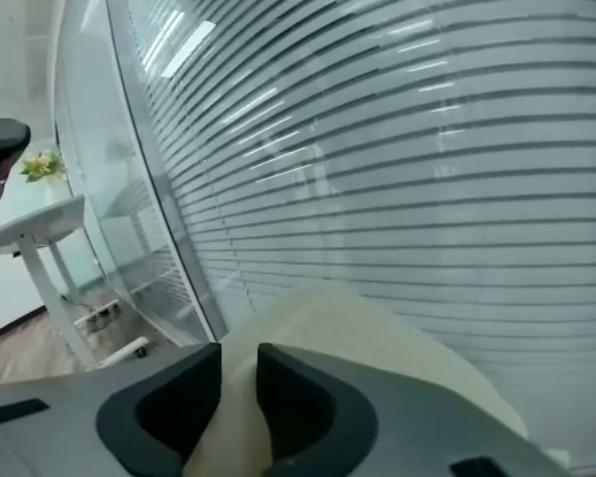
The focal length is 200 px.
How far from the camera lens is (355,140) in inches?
7.73

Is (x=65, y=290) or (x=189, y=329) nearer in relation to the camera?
(x=189, y=329)

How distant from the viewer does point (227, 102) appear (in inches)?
9.47

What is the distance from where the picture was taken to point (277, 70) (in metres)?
0.195

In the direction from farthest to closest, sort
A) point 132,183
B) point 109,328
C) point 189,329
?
point 109,328 → point 189,329 → point 132,183

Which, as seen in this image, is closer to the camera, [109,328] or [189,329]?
[189,329]

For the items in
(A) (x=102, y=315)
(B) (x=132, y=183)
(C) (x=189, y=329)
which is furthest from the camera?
(A) (x=102, y=315)

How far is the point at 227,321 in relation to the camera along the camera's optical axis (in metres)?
0.493

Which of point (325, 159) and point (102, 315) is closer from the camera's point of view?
point (325, 159)

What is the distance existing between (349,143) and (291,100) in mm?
82

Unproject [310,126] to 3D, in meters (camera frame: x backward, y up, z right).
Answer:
(-0.210, 0.121, 0.018)

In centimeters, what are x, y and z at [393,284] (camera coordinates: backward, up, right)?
(-23.4, -5.2, 11.3)

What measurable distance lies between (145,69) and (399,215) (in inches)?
21.03

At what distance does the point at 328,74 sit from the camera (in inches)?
7.00

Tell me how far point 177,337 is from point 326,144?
980 mm

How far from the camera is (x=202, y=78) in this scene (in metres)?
0.238

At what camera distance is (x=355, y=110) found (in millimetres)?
184

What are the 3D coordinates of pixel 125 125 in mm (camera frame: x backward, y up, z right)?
(-347, 291, -412)

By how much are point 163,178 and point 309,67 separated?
1.248 ft

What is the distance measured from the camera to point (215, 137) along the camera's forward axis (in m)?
0.276

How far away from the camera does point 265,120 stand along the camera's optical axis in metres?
0.230

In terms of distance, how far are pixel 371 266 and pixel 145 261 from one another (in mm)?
734

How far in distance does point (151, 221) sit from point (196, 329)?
37.5 centimetres
